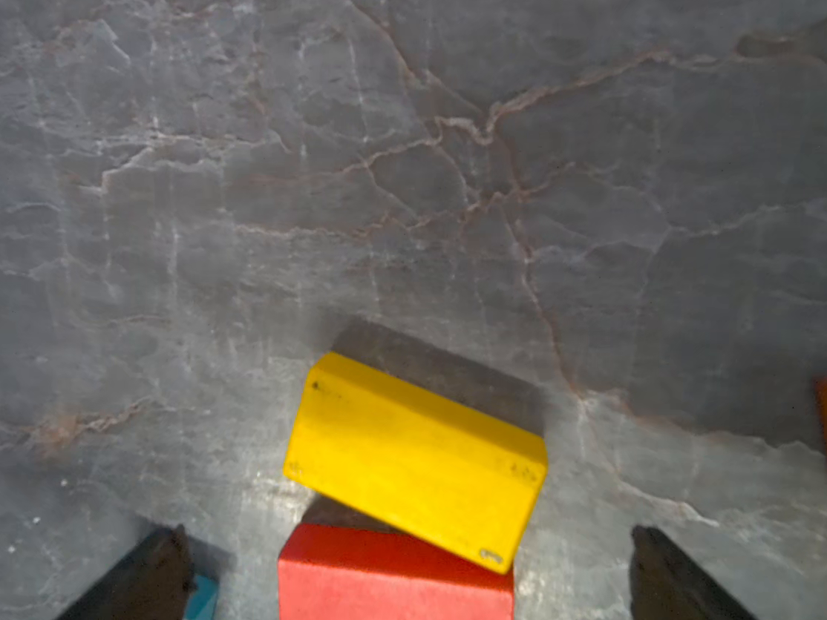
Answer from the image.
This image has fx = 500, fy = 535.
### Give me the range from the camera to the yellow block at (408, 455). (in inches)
about 4.6 inches

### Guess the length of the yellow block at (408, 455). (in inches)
about 2.3 inches

